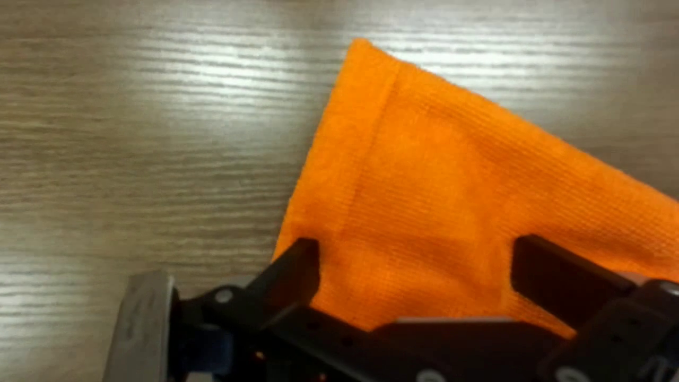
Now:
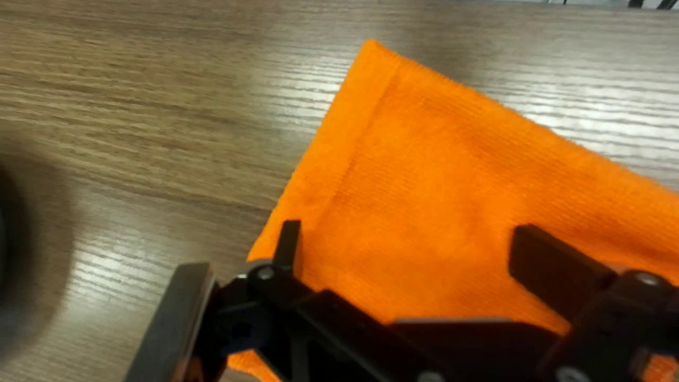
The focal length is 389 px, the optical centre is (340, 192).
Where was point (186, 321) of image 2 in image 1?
on the gripper
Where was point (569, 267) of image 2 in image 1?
on the gripper
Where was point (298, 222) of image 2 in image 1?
on the gripper
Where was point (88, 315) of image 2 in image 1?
out of view
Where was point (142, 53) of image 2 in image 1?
out of view
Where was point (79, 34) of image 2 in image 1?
out of view
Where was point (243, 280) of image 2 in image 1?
on the gripper
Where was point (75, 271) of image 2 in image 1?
out of view
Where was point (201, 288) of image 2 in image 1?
on the gripper
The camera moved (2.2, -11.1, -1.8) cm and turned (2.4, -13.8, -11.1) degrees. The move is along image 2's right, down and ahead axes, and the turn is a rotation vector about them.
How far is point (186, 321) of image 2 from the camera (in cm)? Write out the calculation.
Same point in image 1: it moves with the camera, so can't triangulate
Estimated depth ≈ 9.5 cm
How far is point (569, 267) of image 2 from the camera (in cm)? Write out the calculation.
Same point in image 1: it moves with the camera, so can't triangulate
Estimated depth ≈ 12.7 cm
